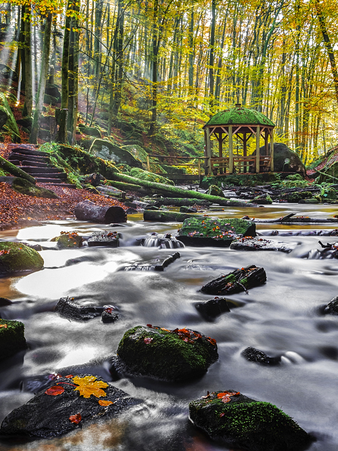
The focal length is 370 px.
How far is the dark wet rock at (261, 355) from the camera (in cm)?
345.1
